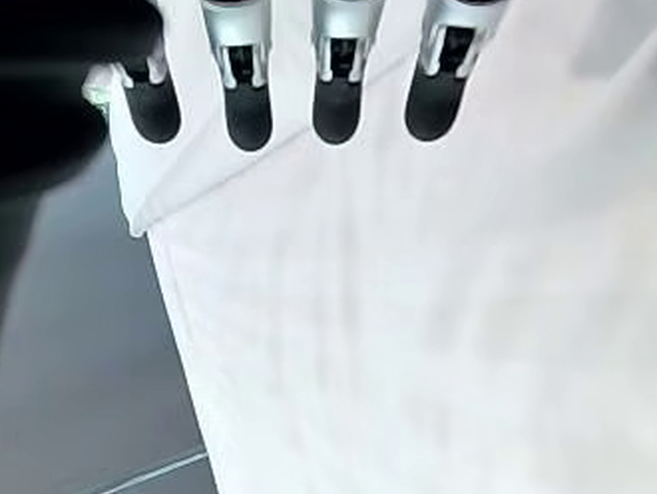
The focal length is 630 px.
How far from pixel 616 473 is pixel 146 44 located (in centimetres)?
24.8

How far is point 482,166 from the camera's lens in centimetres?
27.2

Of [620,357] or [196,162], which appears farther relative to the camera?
[196,162]

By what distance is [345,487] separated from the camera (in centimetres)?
52.5

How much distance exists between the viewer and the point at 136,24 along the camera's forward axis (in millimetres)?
62

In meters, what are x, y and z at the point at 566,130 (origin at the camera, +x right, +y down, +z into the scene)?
(0.081, -0.040, 0.231)

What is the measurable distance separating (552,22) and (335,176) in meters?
0.192

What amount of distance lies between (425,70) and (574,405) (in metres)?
0.164

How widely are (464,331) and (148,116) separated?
18.1cm

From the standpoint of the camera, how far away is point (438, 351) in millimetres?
340

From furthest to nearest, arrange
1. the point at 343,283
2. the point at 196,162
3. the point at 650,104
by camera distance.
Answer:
1. the point at 196,162
2. the point at 343,283
3. the point at 650,104

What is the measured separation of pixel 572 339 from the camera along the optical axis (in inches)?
9.96

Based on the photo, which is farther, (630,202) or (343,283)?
(343,283)

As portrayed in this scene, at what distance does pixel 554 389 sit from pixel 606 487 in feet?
0.128

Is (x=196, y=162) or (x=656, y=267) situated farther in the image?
(x=196, y=162)

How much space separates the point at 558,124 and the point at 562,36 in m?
0.029

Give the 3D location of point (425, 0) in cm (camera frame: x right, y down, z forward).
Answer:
(4.1, -10.7, 28.0)

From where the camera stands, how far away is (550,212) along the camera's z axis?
246mm

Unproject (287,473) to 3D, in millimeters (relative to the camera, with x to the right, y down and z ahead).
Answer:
(-43, 232, 648)

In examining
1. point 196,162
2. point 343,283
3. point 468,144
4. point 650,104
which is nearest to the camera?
point 650,104

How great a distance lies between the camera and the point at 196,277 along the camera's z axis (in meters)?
0.846

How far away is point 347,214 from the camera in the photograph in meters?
0.396

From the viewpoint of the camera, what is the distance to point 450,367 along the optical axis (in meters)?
0.333
